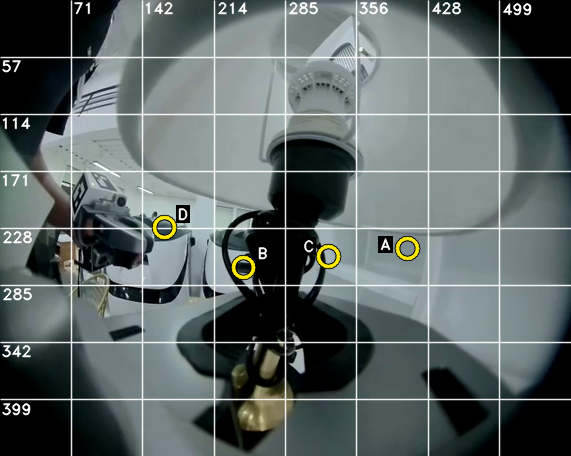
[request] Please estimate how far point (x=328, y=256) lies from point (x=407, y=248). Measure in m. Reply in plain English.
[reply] The distance of point (x=328, y=256) from point (x=407, y=248) is about 0.251m.
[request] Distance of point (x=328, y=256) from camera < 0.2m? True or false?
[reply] False.
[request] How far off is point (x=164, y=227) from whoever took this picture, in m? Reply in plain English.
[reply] The depth of point (x=164, y=227) is 0.654m.
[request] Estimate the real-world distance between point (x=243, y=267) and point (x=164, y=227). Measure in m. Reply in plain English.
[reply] The distance separating point (x=243, y=267) and point (x=164, y=227) is roughly 0.554m.
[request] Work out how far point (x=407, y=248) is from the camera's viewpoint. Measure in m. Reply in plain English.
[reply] From where the picture was taken, point (x=407, y=248) is about 0.324m away.
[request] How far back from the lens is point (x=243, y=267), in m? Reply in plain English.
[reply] Point (x=243, y=267) sits 0.818m from the camera.
